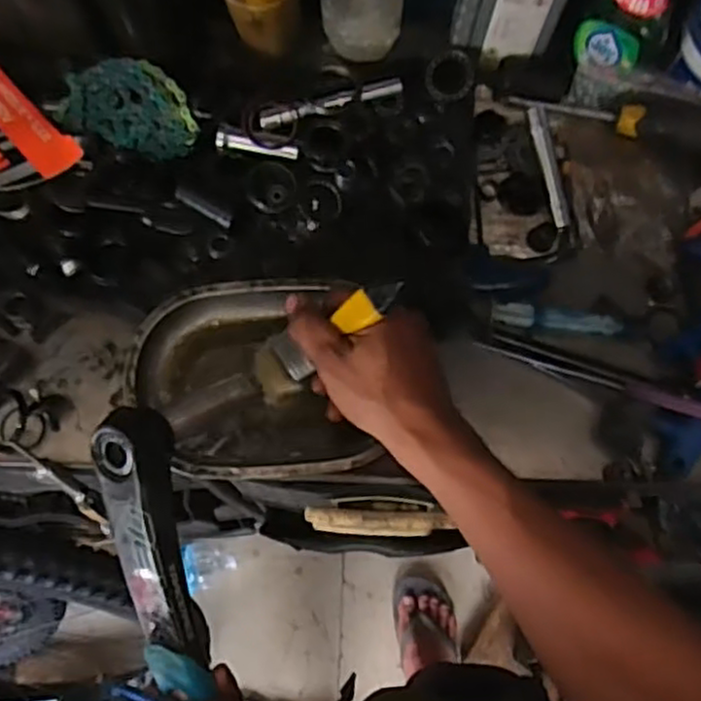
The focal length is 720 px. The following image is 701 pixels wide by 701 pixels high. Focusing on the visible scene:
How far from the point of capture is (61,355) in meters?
0.60

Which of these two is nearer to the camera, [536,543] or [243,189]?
[536,543]

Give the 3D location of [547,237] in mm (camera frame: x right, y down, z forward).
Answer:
(167, -94, 624)

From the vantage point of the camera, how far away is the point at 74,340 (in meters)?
0.60

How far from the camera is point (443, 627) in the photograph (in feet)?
4.21

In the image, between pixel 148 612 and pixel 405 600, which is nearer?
pixel 148 612

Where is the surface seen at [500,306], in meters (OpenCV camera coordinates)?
(0.122, -0.034, 0.594)

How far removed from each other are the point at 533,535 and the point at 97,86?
1.641 ft

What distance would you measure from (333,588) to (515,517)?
1001 millimetres

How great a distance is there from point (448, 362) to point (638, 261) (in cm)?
18.3

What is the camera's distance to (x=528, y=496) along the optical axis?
42.9 centimetres

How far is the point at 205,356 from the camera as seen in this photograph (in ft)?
1.94

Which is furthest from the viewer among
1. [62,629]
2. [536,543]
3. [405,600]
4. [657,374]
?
[405,600]

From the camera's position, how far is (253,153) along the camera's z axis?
2.050 ft

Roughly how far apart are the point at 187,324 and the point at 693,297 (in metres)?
0.41

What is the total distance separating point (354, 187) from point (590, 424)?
28.0cm

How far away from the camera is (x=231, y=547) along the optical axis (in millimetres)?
1332

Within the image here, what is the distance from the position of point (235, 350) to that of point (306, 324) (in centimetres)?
14.2

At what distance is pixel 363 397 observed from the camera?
0.45 metres

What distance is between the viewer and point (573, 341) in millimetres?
595

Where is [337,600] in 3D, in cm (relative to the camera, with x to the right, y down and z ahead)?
(-2.4, 47.3, 133.3)

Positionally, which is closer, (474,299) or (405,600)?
(474,299)

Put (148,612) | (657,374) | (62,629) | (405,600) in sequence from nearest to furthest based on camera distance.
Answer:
(148,612), (657,374), (62,629), (405,600)
